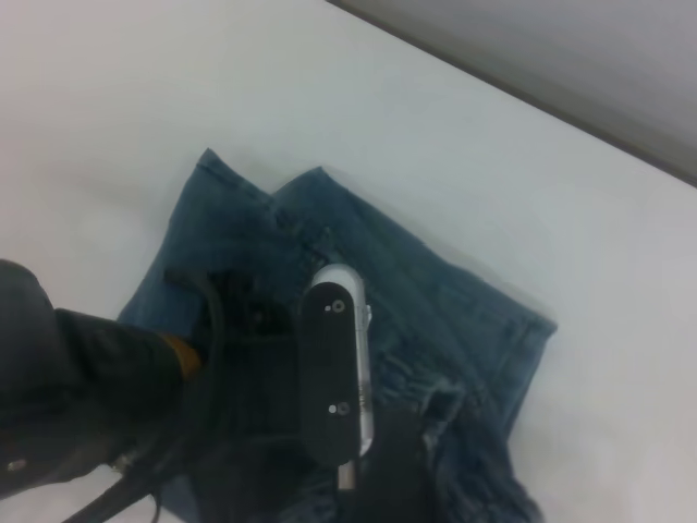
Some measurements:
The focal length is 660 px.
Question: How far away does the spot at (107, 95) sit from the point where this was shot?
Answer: about 49.9 centimeters

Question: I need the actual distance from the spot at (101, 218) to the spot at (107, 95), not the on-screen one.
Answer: about 9.8 centimeters

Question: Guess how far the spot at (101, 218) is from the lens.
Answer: about 47.3 centimeters

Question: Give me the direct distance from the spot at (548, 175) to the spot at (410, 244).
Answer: about 11.2 centimeters

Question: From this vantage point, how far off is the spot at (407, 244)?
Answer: about 46.5 centimeters

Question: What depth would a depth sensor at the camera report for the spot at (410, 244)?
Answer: about 46.5 centimeters

